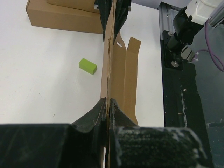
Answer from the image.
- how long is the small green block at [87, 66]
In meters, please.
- Around 0.055 meters, longest side.
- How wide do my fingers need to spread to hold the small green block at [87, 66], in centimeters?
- Probably around 3.3 centimeters.
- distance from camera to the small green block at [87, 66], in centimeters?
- The depth is 40.5 centimeters.
